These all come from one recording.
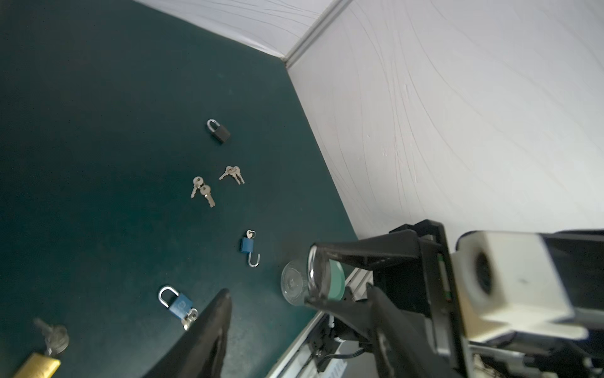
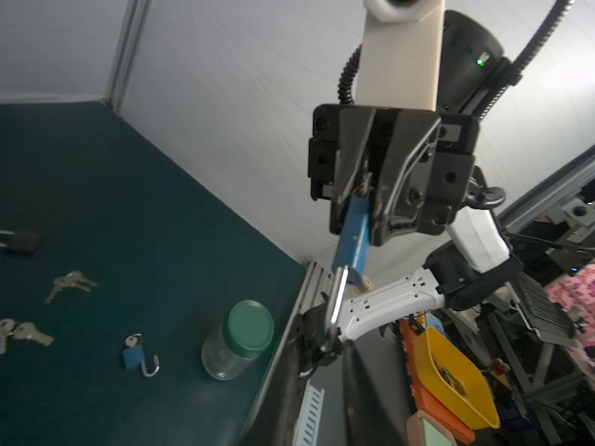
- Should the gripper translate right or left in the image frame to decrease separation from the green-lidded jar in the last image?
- Left.
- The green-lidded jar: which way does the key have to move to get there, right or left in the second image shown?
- Right.
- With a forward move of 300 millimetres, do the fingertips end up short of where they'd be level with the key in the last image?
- No.
